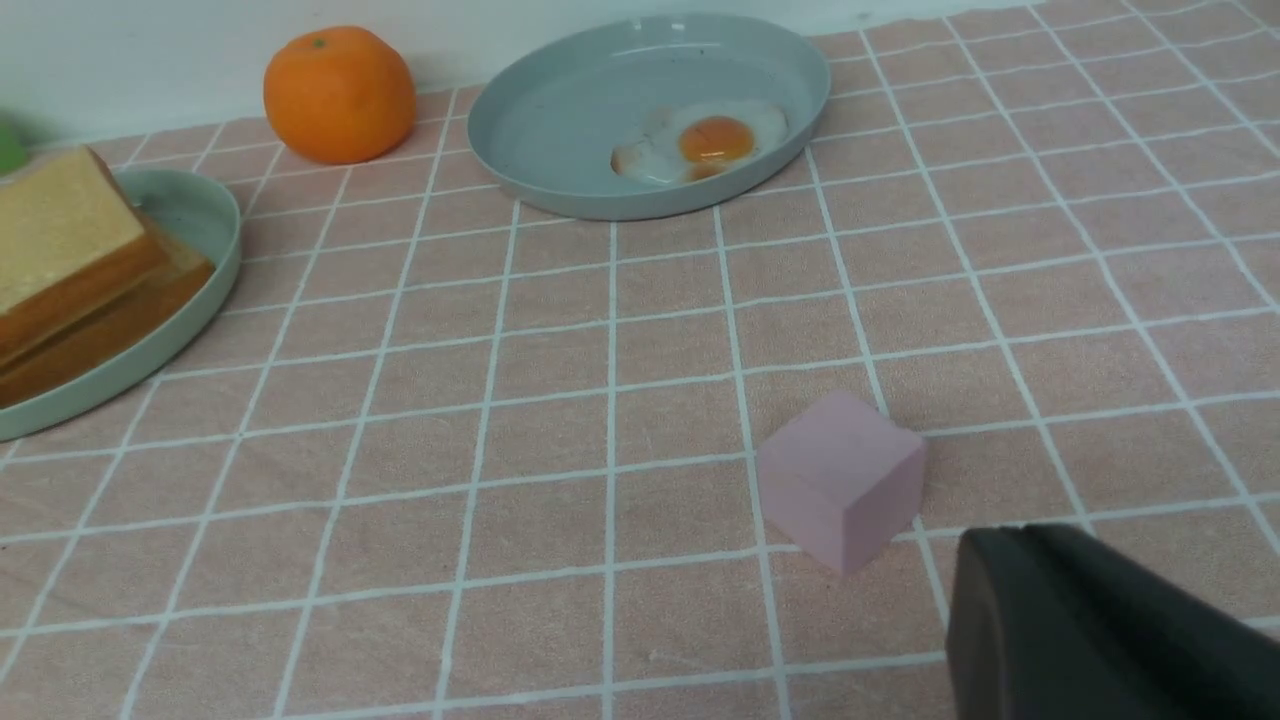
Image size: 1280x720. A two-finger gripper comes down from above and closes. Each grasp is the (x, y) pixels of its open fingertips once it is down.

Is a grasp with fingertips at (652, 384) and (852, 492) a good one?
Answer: No

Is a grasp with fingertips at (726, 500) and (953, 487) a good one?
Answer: Yes

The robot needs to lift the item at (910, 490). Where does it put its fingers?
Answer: [[733, 442], [967, 575]]

